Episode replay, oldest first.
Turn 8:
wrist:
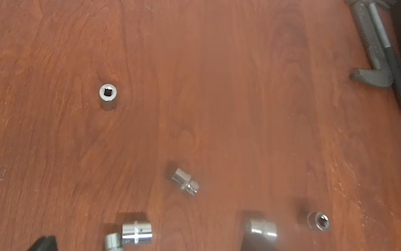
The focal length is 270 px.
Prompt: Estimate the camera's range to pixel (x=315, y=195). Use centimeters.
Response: 31.0 cm.

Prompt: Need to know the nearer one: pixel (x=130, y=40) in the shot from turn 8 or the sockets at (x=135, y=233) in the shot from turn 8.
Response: The sockets at (x=135, y=233) in the shot from turn 8.

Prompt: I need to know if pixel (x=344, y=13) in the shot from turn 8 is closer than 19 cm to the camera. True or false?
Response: False.

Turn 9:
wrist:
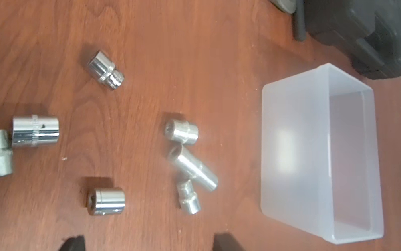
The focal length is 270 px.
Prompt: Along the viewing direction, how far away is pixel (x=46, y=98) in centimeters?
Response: 15.6 cm.

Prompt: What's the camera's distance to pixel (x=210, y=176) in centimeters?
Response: 23.8 cm.

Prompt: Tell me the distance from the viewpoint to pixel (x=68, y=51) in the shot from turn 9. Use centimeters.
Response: 16.5 cm.

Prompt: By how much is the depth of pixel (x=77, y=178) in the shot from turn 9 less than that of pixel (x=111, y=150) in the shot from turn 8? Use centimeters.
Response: 8.5 cm.

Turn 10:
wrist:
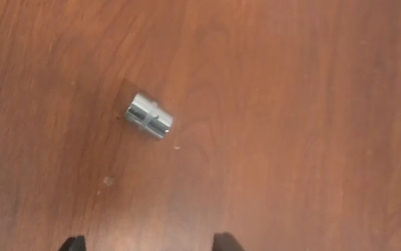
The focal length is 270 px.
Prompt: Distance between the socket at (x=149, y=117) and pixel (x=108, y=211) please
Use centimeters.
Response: 5.6 cm.

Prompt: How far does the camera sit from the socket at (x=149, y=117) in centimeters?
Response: 14.3 cm.

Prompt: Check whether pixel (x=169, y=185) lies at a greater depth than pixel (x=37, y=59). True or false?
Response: True.

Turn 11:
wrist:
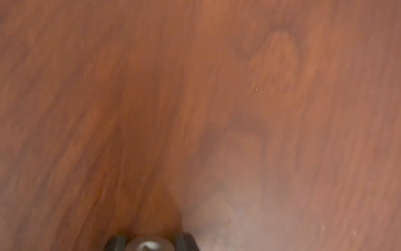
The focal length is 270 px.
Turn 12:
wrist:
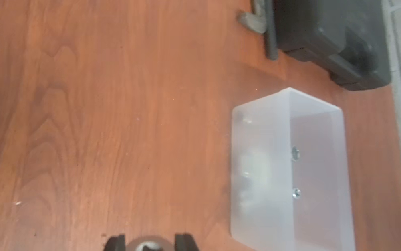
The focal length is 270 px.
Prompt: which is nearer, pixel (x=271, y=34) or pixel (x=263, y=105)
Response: Pixel (x=263, y=105).

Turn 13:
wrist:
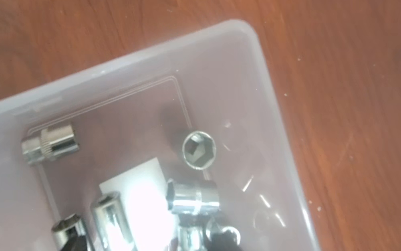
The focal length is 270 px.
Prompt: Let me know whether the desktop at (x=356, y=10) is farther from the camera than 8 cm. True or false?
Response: True.

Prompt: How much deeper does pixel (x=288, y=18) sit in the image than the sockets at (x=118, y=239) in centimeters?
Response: 3.9 cm.

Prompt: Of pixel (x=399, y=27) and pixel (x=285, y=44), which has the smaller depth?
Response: Pixel (x=285, y=44).

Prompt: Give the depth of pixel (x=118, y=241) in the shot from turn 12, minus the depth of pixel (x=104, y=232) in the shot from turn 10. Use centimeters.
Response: -7.0 cm.

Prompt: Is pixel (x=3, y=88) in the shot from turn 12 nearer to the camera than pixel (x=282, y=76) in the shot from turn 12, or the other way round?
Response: Pixel (x=3, y=88) in the shot from turn 12.

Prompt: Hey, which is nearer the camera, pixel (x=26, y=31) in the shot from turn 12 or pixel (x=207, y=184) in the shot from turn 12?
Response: Pixel (x=26, y=31) in the shot from turn 12.

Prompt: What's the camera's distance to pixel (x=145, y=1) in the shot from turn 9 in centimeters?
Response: 21.0 cm.

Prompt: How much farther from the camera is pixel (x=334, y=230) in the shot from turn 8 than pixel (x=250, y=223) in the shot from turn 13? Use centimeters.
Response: 12.0 cm.

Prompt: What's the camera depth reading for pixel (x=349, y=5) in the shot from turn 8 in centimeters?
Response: 41.2 cm.

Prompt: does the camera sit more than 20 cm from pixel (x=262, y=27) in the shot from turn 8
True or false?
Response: True.

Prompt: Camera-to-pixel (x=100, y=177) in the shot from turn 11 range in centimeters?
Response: 8.9 cm.

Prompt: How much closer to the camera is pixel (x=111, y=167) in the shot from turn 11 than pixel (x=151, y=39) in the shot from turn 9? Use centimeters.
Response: 12.4 cm.

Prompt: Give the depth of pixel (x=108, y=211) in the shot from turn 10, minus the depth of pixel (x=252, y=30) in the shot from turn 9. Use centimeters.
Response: -15.9 cm.

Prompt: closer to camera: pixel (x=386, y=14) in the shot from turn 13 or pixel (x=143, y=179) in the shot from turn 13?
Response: Pixel (x=143, y=179) in the shot from turn 13.

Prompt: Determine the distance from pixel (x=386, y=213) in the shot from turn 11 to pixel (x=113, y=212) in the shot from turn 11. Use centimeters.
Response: 10.5 cm.

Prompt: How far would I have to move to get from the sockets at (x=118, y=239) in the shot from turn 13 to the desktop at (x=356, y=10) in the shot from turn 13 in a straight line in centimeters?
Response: 21.0 cm.

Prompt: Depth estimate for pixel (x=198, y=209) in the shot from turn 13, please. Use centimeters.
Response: 15.4 cm.

